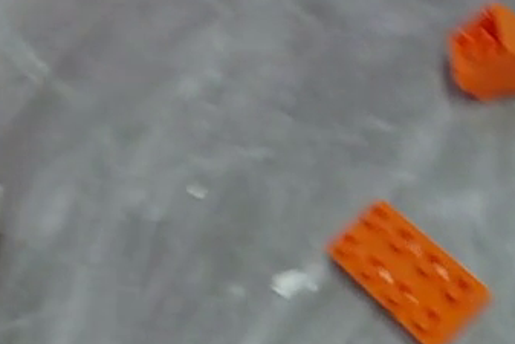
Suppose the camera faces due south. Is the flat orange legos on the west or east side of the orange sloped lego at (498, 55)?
East.
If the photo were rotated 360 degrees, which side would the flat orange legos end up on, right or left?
Right.
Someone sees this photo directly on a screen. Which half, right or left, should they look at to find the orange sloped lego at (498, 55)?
Right.
